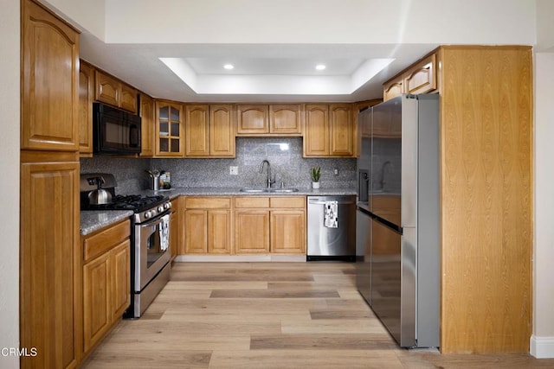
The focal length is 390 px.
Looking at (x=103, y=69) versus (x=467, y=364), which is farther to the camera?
(x=103, y=69)

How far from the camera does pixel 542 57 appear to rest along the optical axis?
2.57m

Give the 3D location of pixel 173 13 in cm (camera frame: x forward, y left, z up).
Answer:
(258, 68, 113)

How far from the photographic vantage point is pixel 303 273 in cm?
450

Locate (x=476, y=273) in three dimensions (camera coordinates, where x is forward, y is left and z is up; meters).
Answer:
(2.63, -1.34, -0.60)

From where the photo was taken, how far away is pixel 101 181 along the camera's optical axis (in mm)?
3777

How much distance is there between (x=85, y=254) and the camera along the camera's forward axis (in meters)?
2.41

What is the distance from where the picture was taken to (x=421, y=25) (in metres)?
2.57

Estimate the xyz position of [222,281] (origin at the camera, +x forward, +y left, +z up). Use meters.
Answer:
(4.23, 0.59, -1.05)

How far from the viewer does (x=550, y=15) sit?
244 centimetres

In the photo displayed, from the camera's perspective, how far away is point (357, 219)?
3.81m

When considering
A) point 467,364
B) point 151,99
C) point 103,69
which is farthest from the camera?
point 151,99

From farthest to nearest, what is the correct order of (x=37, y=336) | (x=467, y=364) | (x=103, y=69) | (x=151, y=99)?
(x=151, y=99), (x=103, y=69), (x=467, y=364), (x=37, y=336)

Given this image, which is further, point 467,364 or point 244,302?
point 244,302

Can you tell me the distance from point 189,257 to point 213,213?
653mm

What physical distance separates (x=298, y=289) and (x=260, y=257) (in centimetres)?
116

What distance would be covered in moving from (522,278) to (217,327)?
2208 mm

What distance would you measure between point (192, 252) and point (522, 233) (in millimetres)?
3658

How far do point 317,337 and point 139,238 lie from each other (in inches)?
64.0

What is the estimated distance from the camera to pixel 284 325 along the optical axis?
3078 millimetres

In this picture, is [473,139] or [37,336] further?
[473,139]

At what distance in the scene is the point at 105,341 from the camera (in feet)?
9.22

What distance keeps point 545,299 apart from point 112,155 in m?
3.59
